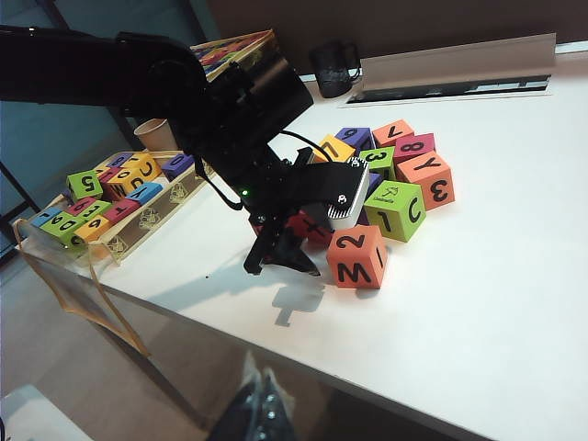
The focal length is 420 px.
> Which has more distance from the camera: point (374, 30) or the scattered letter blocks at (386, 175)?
point (374, 30)
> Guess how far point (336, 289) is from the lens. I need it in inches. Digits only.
18.9
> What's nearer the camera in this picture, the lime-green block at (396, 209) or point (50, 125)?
lime-green block at (396, 209)
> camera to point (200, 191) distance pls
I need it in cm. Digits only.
79.3
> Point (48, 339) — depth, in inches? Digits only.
72.6
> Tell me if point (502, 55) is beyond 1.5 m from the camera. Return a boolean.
false
